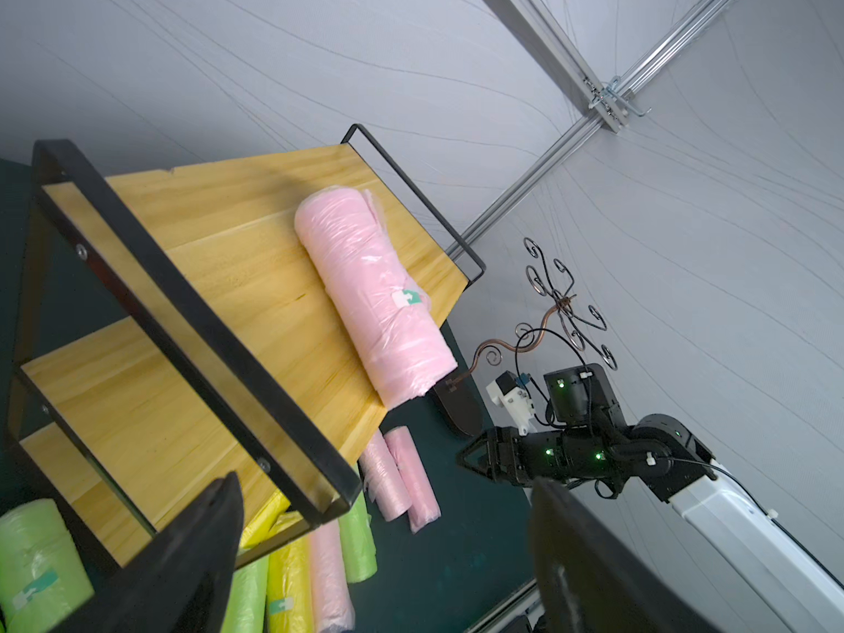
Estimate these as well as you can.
- Is it the lime green roll at (42,585) or the outer pink roll at (379,301) that's closer to the camera?
- the outer pink roll
- gripper aperture needed for the outer pink roll at (379,301)?
- 48mm
- Please estimate how far the outer pink roll at (379,301) lies from the lime green roll at (42,585).
- 359mm
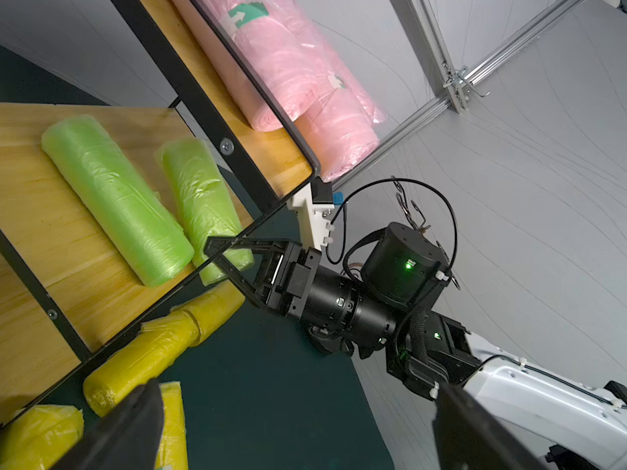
- Is it the lime green roll at (99,172) or the labelled yellow roll at (170,334) that's closer to the camera?
- the lime green roll
- gripper aperture needed for the labelled yellow roll at (170,334)?
- 48mm
- Please estimate how far the labelled yellow roll at (170,334) lies from the lime green roll at (99,172).
- 242mm
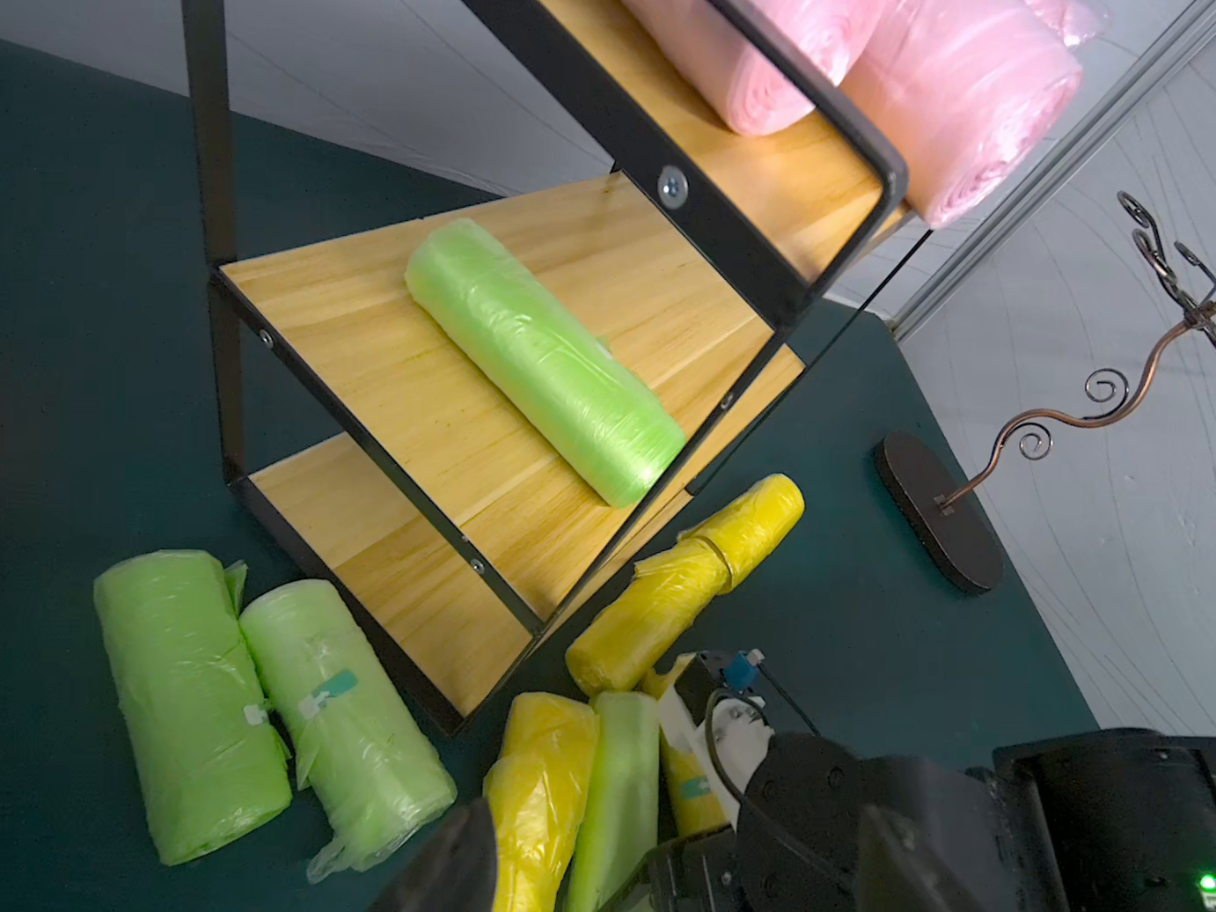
- Is it the yellow roll at (539,775) or the lime green roll at (604,420) that's closer to the camera?
- the lime green roll
- gripper aperture needed for the lime green roll at (604,420)?
- 46mm
- Please estimate how far the yellow roll at (539,775) lies from the pink roll at (962,78).
- 333mm
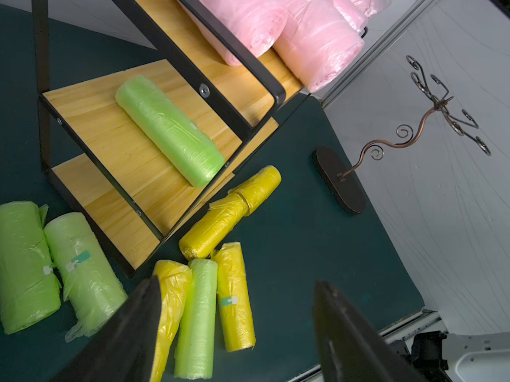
- Is it the lime green roll at (191,151) or the labelled yellow roll at (209,231) that's closer to the camera?
- the lime green roll
- Please estimate how far the labelled yellow roll at (209,231) lies from the lime green roll at (191,151).
- 194mm
